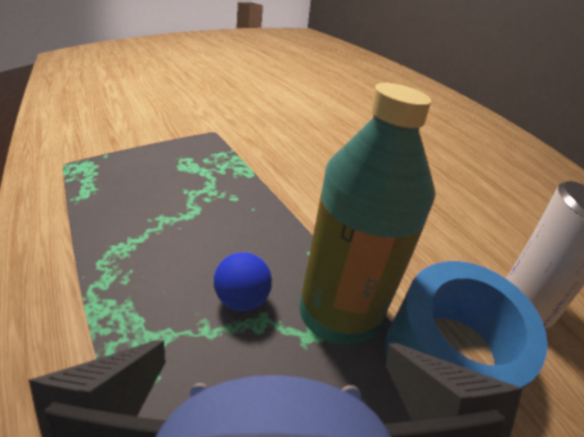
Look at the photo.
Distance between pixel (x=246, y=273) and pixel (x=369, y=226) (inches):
3.8
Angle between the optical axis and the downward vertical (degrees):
53
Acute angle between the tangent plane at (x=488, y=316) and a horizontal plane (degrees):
90
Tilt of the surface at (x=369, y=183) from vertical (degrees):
30
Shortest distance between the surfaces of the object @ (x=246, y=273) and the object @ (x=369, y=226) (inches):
0.9
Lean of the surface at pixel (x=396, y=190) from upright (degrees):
30
